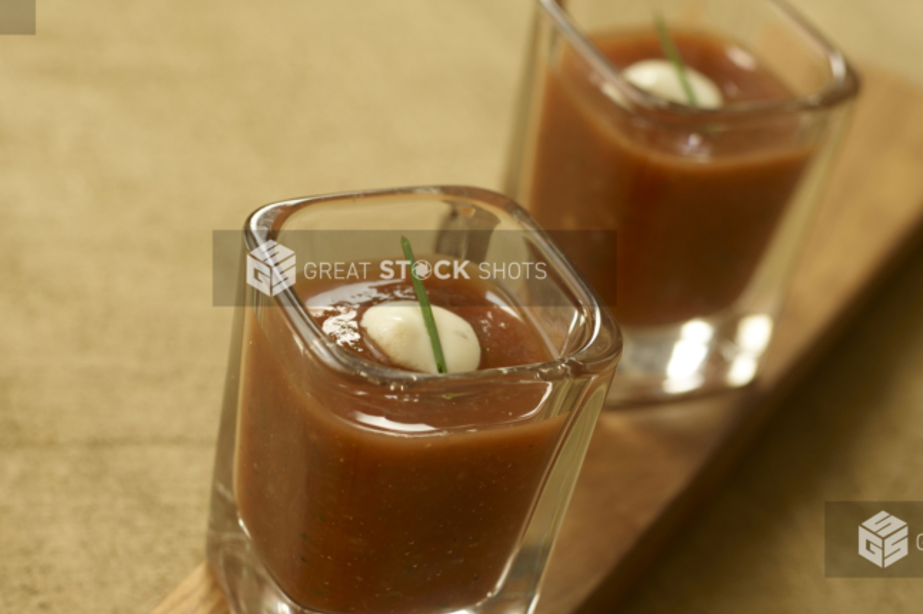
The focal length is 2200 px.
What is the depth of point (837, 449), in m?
0.39
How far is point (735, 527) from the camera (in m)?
0.37
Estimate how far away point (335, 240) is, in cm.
30.2
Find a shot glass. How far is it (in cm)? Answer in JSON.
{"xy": [395, 450], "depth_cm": 28.0}
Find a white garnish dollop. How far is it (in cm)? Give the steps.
Position in the image: (416, 337)
Edges: (362, 320), (479, 353)
Size in the image = √((479 - 362)² + (353 - 320)²) = 122 px
Physical size ≈ 1.6 cm
Distance = focal length · physical size / size in the image = 2200 · 1.6 / 122 = 28.9 cm
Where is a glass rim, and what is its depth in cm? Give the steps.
Position in the image: (405, 380)
Edges: (249, 250), (622, 339)
Size in the image = √((622 - 249)² + (339 - 250)²) = 383 px
Physical size ≈ 5.0 cm
Distance = focal length · physical size / size in the image = 2200 · 5.0 / 383 = 28.7 cm
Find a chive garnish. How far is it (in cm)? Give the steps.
Position in the image: (425, 307)
Edges: (405, 236), (443, 373)
Size in the image = √((443 - 405)² + (373 - 236)²) = 142 px
Physical size ≈ 1.9 cm
Distance = focal length · physical size / size in the image = 2200 · 1.9 / 142 = 29.4 cm
